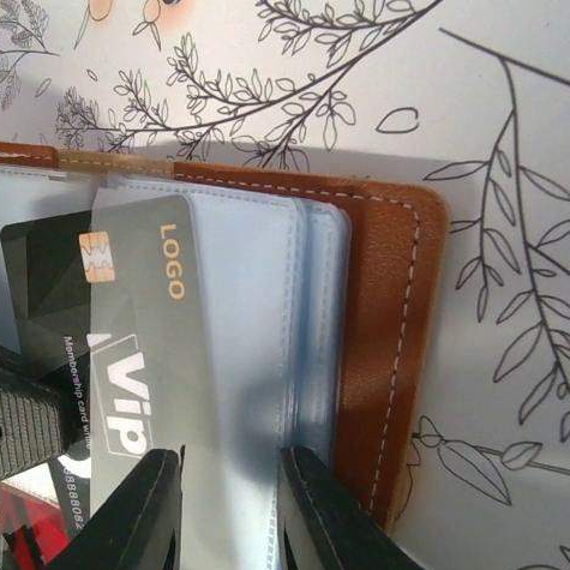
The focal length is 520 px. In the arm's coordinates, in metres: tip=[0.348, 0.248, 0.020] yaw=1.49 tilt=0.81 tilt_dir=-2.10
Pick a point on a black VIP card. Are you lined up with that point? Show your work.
Black VIP card: pixel (102, 270)
Going straight down, the gripper lands at: (251, 468)
Error right in the picture ~ -0.035 m
Error up in the picture ~ 0.037 m
Picture right, in the arm's axes = (cos(yaw), sin(yaw)) = (cos(1.49), sin(1.49)) = (0.081, 0.997)
Picture up, in the arm's axes = (-sin(yaw), cos(yaw)) = (-0.997, 0.081)
Move = error right * picture right + error up * picture up = -0.035 * (0.081, 0.997) + 0.037 * (-0.997, 0.081) = (-0.040, -0.032) m
Goal = tip + move = (0.348, 0.248) + (-0.040, -0.032) = (0.308, 0.216) m
Distance to move = sqrt((-0.040)**2 + (-0.032)**2) = 0.051 m
Lined up (within 0.02 m)? 0.051 >= 0.02, so no
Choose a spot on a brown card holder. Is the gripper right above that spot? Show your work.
Brown card holder: pixel (395, 210)
Going straight down, the gripper lands at: (251, 468)
Error right in the picture ~ 0.024 m
Error up in the picture ~ 0.048 m
Picture right, in the arm's axes = (cos(yaw), sin(yaw)) = (cos(1.49), sin(1.49)) = (0.081, 0.997)
Picture up, in the arm's axes = (-sin(yaw), cos(yaw)) = (-0.997, 0.081)
Move = error right * picture right + error up * picture up = 0.024 * (0.081, 0.997) + 0.048 * (-0.997, 0.081) = (-0.046, 0.028) m
Goal = tip + move = (0.348, 0.248) + (-0.046, 0.028) = (0.302, 0.276) m
Distance to move = sqrt((-0.046)**2 + 0.028**2) = 0.054 m
Lined up (within 0.02 m)? 0.054 >= 0.02, so no
